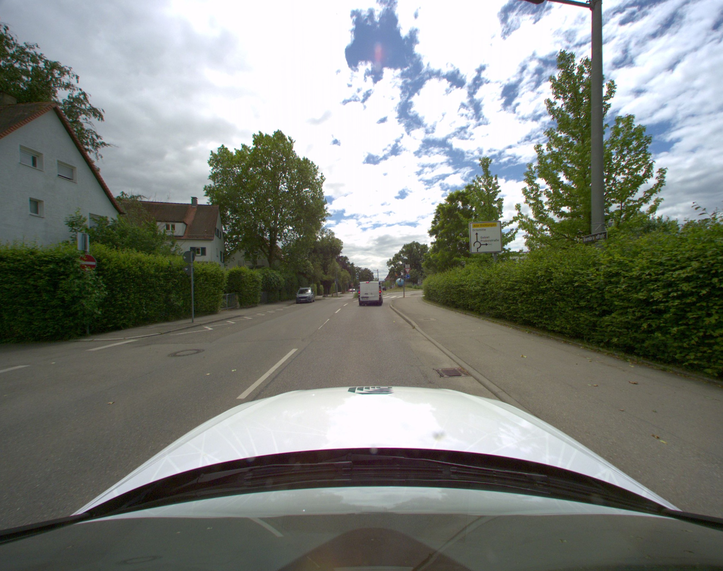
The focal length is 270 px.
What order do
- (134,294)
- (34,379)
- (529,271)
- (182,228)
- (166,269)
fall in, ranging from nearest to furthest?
1. (34,379)
2. (529,271)
3. (134,294)
4. (166,269)
5. (182,228)

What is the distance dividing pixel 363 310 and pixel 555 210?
37.3 ft

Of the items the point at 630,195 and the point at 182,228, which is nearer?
the point at 630,195

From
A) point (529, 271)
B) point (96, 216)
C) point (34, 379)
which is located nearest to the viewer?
point (34, 379)

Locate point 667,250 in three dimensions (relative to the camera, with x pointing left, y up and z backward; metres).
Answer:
(-4.77, 0.53, -4.29)

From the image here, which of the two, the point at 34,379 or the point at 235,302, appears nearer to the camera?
the point at 34,379

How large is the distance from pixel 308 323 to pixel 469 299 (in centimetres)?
755

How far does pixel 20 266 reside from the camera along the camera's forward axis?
838cm

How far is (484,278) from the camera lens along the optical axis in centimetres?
1116

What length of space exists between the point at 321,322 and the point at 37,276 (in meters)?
9.20

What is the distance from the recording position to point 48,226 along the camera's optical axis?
14.6 m

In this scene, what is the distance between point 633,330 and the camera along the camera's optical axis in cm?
505

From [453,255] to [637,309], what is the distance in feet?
54.3

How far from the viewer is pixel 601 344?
567 centimetres

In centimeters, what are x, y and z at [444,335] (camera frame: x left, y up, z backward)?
(-227, -150, -791)

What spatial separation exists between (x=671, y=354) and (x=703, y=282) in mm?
1207

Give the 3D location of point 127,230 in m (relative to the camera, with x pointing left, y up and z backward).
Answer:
(14.90, 3.26, -16.83)

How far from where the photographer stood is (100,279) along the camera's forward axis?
31.3 feet

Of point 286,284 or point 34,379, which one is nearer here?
point 34,379

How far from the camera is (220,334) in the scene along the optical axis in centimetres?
955

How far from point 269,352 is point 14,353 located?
23.8 ft

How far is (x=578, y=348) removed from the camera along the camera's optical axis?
5.80 meters

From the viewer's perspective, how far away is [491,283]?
10.9 metres
